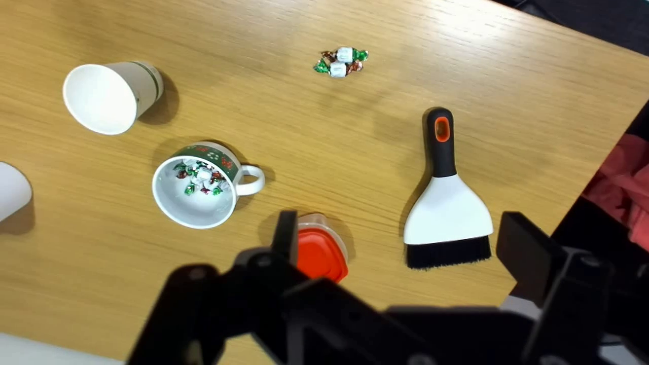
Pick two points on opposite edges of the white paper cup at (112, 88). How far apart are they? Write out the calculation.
Actual size ≈ 8.8 cm
Edge pixels: (111, 63), (115, 135)
Size in the image = √((115 − 111)² + (135 − 63)²) = 72 px
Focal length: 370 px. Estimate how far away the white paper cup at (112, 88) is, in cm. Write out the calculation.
Depth = focal length × actual size / size in the image = 370 × 8.8 / 72 = 45.2 cm
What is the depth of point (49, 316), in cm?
78.4
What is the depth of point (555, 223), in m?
0.628
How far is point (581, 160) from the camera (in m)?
0.575
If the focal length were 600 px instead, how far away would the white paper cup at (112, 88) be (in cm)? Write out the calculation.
Depth = focal length × actual size / size in the image = 600 × 8.8 / 72 = 73.3 cm
